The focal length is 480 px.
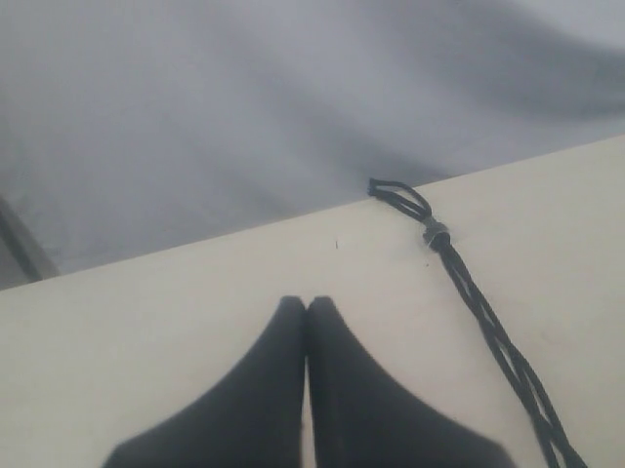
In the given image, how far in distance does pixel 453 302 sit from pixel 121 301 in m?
0.384

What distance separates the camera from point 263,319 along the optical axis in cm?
52.8

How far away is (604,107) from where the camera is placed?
41.10 inches

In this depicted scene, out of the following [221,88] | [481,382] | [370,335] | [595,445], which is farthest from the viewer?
[221,88]

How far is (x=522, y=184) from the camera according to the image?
68.1cm

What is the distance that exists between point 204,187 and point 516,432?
0.698 metres

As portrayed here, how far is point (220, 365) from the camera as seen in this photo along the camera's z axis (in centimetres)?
48.4

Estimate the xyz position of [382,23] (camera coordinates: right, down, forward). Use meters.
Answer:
(0.127, -0.333, 0.852)

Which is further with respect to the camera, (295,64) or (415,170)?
(415,170)

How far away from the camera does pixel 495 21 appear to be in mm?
897

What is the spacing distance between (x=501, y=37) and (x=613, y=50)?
24.5 centimetres

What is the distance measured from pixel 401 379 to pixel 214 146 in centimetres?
59.0

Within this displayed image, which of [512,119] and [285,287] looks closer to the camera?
[285,287]

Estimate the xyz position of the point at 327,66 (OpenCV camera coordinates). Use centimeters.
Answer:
(3.1, -26.3, 86.9)

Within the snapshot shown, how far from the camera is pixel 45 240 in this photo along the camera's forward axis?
0.913 m

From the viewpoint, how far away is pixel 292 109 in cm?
89.8

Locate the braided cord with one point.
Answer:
[488,323]

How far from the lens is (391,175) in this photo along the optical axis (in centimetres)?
103.9
